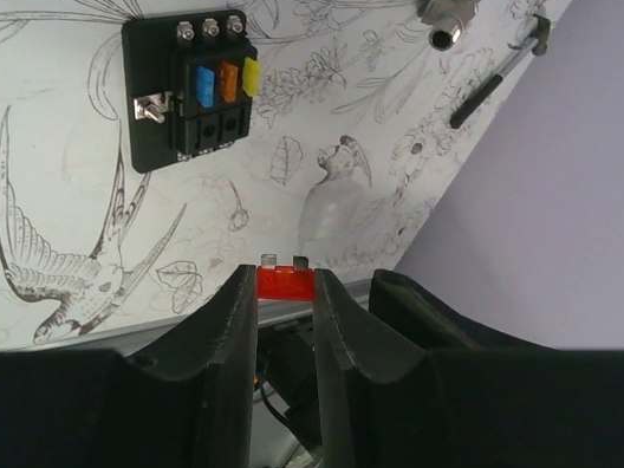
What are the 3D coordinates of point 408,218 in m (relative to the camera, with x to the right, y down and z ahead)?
(0.129, -0.022, 0.630)

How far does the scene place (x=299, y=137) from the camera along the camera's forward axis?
1.169ft

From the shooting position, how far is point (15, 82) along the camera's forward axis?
0.191 metres

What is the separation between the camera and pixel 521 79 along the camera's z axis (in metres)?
0.624

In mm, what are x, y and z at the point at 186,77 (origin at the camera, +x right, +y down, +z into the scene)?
(-63, -78, 227)

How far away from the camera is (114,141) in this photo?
0.242 m

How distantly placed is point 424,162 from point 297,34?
1.000 feet

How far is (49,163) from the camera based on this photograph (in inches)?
8.83

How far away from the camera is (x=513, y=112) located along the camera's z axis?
2.081 feet

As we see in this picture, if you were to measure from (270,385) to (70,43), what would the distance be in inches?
17.57

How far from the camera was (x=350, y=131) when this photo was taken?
40.2 centimetres

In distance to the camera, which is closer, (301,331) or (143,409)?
(143,409)

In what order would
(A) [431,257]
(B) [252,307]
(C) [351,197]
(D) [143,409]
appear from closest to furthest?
(D) [143,409]
(B) [252,307]
(C) [351,197]
(A) [431,257]

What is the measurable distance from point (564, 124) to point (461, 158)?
5.16 inches

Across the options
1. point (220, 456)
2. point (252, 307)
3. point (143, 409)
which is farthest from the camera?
point (252, 307)

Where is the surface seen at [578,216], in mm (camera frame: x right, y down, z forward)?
(337, -22, 597)

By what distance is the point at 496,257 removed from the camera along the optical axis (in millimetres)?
660

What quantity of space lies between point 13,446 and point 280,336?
49.0cm

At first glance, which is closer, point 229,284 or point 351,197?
point 229,284

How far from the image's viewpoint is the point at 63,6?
0.186m

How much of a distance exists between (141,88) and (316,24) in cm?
12.8

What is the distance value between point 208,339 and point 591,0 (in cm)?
68.1
